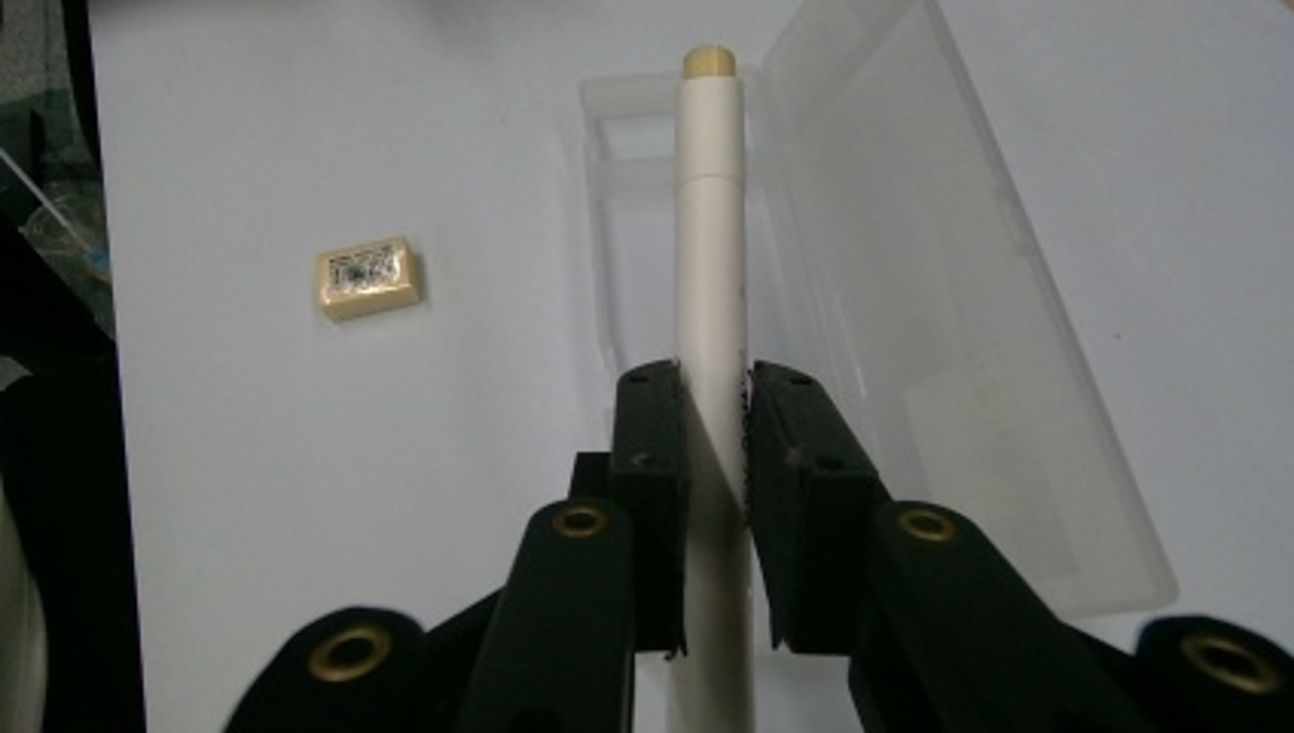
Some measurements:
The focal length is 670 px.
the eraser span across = 34 mm
